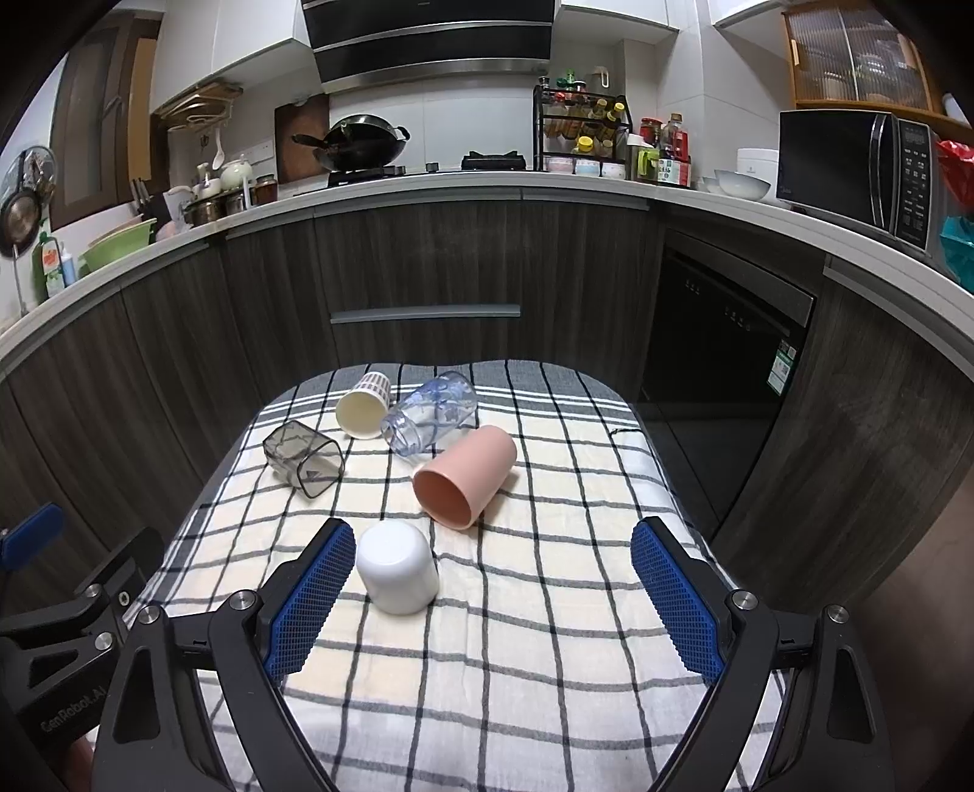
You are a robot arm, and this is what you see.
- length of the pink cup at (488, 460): 11.7 cm
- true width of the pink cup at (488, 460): 6.4 cm
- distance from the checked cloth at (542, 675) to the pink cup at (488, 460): 20.9 cm
